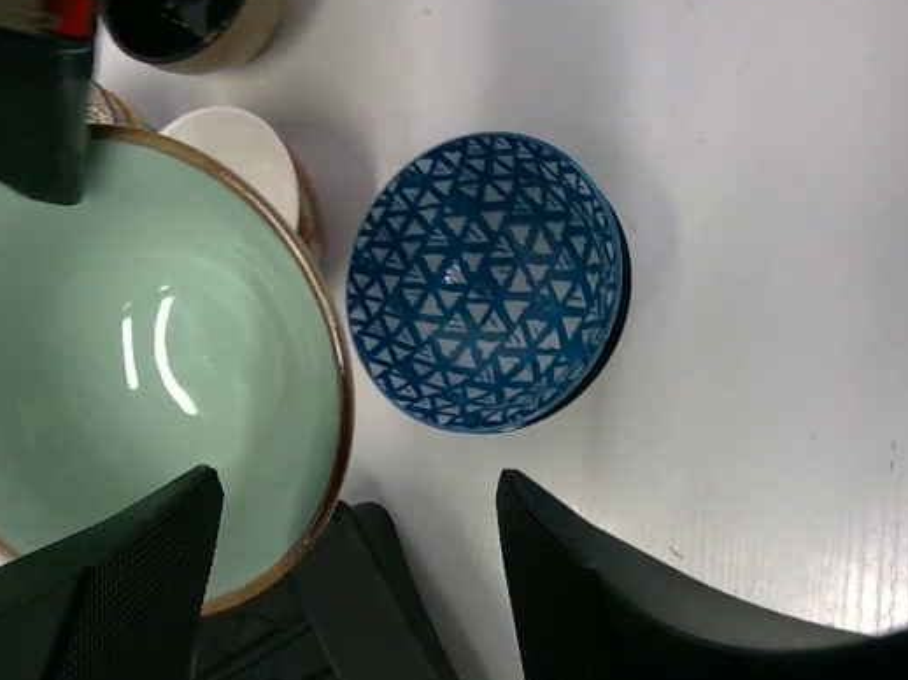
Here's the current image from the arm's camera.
Would the mint bowl located at (123, 354) be left of centre in a horizontally flipped copy of this image?
(a) no (b) yes
Answer: (a)
Suppose the mint bowl located at (123, 354) gets nudged to the right in the picture; would it end up more centred?
(a) yes (b) no
Answer: (a)
